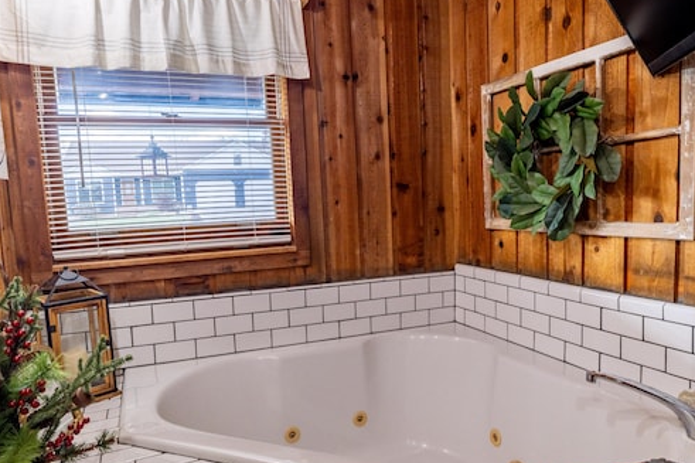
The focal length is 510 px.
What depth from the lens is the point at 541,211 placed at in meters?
1.80

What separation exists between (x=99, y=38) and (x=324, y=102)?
89 cm

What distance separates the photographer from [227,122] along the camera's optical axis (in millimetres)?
2143

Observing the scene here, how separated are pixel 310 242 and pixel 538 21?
1248 mm

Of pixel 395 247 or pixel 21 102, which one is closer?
pixel 21 102

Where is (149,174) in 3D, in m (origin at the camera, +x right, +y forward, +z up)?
(-0.78, 2.05, 0.22)

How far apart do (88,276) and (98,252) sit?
0.33 feet

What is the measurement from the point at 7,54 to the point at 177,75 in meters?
0.56

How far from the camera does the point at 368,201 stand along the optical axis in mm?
2344

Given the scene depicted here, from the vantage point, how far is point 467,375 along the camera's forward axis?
2120 millimetres

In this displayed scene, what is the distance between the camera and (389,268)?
239cm

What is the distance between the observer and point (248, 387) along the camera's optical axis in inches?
79.4

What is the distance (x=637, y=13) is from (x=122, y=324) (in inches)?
79.2

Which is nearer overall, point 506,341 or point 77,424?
point 77,424

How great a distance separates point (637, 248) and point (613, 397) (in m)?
0.47

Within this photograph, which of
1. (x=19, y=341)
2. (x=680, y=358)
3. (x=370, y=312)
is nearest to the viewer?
(x=19, y=341)

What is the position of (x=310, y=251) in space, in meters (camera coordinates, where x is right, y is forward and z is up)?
(-0.16, 2.26, -0.09)

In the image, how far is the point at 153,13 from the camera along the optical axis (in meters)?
1.99

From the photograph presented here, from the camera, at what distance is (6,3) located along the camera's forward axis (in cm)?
182

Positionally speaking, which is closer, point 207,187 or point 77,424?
point 77,424

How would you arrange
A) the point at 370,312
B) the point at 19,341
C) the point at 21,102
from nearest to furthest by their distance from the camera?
the point at 19,341 < the point at 21,102 < the point at 370,312

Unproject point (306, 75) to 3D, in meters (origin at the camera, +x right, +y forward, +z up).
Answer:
(-0.17, 2.18, 0.65)

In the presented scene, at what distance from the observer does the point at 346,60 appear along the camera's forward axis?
229 cm
